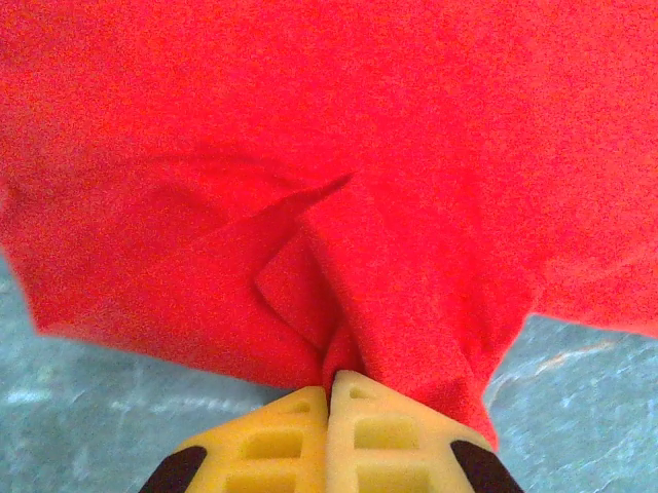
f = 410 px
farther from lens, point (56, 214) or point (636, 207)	point (636, 207)
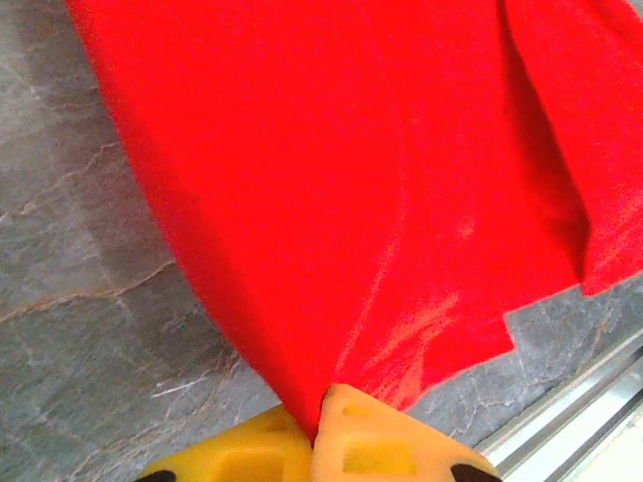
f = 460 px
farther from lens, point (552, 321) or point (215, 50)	point (552, 321)
